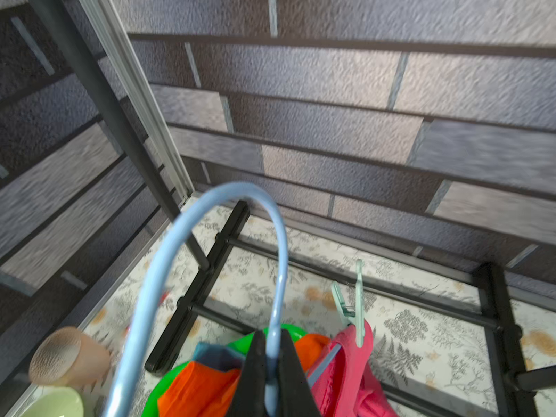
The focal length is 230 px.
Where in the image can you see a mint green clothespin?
[360,307]

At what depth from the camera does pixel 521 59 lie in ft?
0.923

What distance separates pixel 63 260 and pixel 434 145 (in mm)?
718

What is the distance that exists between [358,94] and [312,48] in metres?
0.095

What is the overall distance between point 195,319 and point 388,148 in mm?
477

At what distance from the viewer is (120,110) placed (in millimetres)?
247

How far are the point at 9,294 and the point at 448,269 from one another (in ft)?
2.813

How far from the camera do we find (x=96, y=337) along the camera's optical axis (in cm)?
46.5

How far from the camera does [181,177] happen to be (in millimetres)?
690

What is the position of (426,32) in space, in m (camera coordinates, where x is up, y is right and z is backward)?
(0.201, 0.180, -0.292)

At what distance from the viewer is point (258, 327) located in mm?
461

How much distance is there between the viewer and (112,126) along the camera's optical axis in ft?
0.828

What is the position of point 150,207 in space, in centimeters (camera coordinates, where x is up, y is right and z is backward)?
(0.4, -36.0, -64.5)

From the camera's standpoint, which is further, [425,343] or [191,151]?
[191,151]

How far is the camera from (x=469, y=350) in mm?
425

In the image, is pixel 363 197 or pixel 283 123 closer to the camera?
pixel 283 123

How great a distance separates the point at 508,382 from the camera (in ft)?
1.223

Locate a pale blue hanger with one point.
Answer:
(171,243)

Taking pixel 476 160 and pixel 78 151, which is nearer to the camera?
pixel 476 160
